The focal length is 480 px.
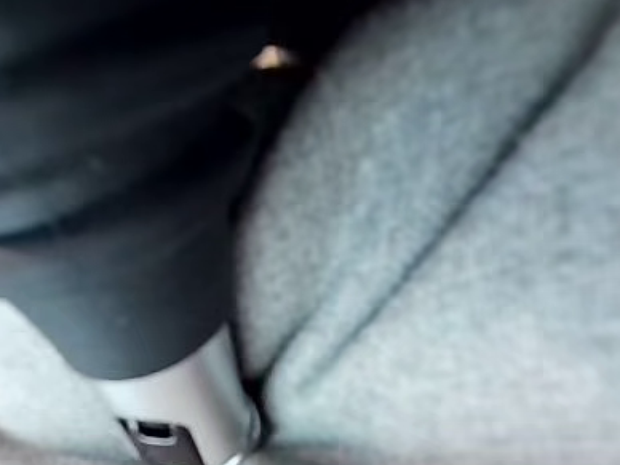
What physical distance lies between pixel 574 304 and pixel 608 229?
1.1 cm

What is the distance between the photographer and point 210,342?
8.6 cm

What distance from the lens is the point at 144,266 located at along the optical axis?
0.070m

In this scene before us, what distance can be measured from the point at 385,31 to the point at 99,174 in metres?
0.047

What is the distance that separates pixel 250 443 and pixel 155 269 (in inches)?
2.20

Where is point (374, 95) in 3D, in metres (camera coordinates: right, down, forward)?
(0.009, -0.021, 0.080)

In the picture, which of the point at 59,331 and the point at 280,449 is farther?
the point at 280,449

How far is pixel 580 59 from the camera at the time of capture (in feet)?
0.241

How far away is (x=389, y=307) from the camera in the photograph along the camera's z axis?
0.269 feet

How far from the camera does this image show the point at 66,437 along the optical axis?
100mm

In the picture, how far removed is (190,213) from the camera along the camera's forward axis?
2.78 inches

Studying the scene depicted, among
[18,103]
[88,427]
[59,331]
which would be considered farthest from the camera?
[88,427]

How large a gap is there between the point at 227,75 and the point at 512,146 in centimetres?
4.1

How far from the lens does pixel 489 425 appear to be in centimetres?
8.2

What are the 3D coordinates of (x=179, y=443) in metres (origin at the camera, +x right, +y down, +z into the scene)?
(-0.028, 0.045, 0.096)

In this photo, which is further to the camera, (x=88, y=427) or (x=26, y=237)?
(x=88, y=427)

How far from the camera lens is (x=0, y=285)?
0.067 metres

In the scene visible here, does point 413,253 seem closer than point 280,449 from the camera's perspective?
Yes

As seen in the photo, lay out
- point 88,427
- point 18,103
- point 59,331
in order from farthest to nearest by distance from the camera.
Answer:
point 88,427
point 59,331
point 18,103

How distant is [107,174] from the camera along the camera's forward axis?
0.062 metres

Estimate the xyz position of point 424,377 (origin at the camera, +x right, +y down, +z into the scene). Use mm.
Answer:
(19, 24, 82)

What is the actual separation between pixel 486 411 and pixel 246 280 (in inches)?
1.77

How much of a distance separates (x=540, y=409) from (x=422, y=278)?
0.027 m
